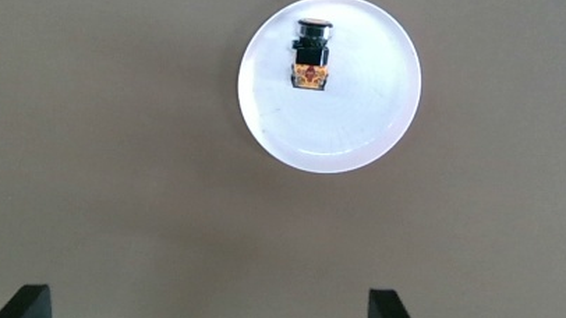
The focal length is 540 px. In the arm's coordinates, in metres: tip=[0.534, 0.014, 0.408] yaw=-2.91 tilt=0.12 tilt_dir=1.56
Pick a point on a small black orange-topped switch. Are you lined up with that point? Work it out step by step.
Small black orange-topped switch: pixel (310, 62)
Spot straight below the gripper: (246, 73)
Gap right in the image ≈ 0.064 m
Gap up in the image ≈ 0.013 m
Image right, in the arm's axes = (cos(yaw), sin(yaw)) = (cos(-2.91), sin(-2.91)) = (-0.973, -0.230)
Image up, in the arm's axes = (-sin(yaw), cos(yaw)) = (0.230, -0.973)
Move = gap right × image right + gap up × image up = 0.064 × (-0.973, -0.230) + 0.013 × (0.230, -0.973) = (-0.059, -0.027) m
Goal = tip + move = (0.534, 0.014) + (-0.059, -0.027) = (0.475, -0.013) m
Distance to move = √((-0.059)² + (-0.027)²) = 0.065 m
Lined up (within 0.02 m)? 0.065 ≥ 0.02, so no
